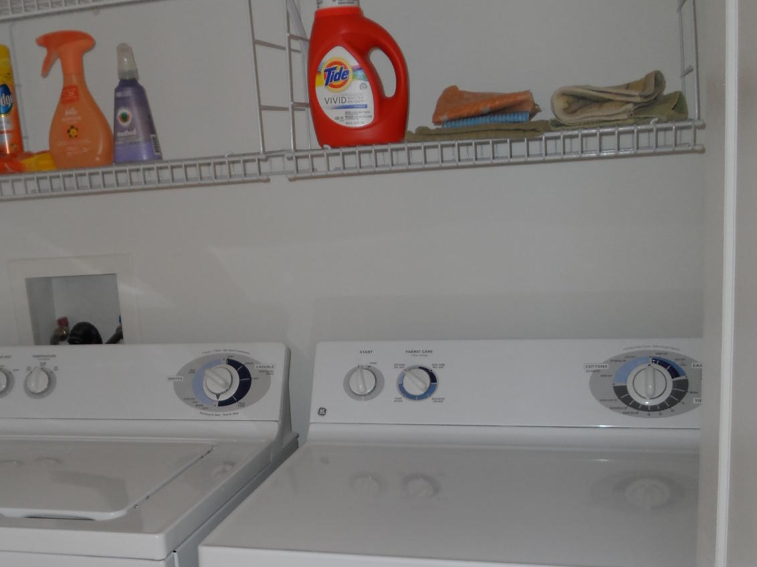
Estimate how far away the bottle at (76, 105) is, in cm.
173.6
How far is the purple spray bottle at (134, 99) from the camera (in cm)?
170.5
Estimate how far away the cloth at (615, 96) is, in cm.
148.3
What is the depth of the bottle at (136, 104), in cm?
170.5
